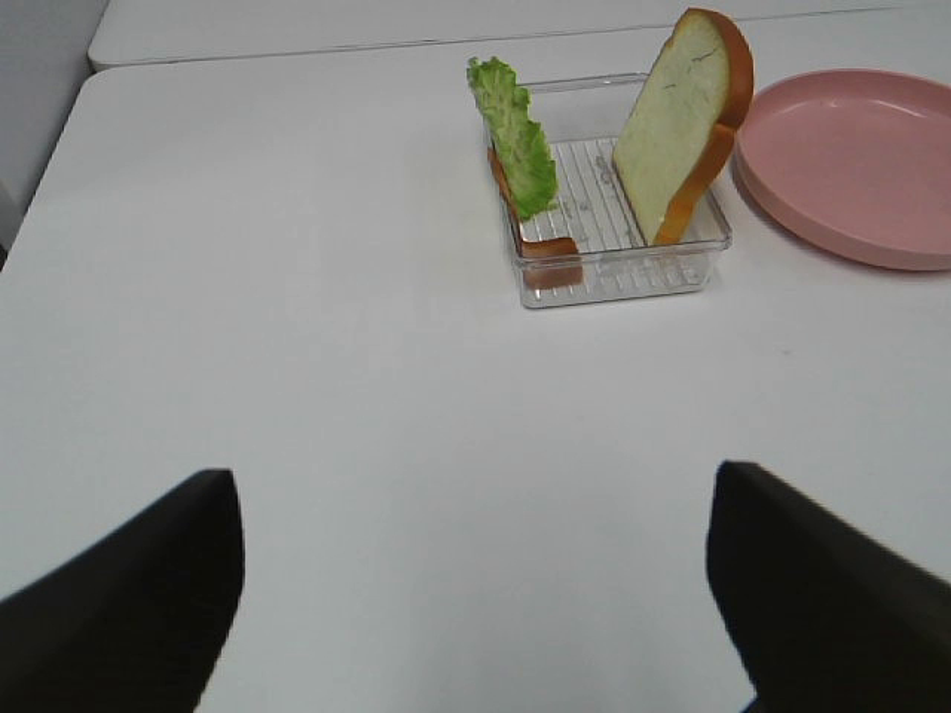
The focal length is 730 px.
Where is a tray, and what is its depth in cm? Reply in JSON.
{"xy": [605, 263], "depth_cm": 44.6}
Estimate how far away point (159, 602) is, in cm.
9.2
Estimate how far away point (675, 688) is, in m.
0.326
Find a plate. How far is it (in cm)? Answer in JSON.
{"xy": [843, 149], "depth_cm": 56.7}
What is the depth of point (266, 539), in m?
0.375
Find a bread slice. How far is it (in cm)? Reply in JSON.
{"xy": [675, 144], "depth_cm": 47.1}
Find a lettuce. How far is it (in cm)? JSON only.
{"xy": [523, 152], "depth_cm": 54.6}
